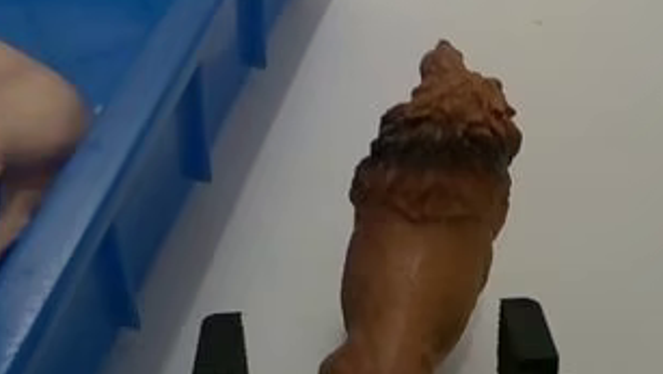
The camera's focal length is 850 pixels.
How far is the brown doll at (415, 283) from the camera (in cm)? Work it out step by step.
Actual span ≈ 2.8 cm
Opposite edges: (343, 262), (476, 301)
Apparent span = sqrt((476 - 343)^2 + (301 - 262)^2) = 139 px
Distance = focal length * actual span / apparent span = 850 * 2.8 / 139 = 17.1 cm
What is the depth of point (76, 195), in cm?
14.9
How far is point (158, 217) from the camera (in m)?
0.212
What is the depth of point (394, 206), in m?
0.174
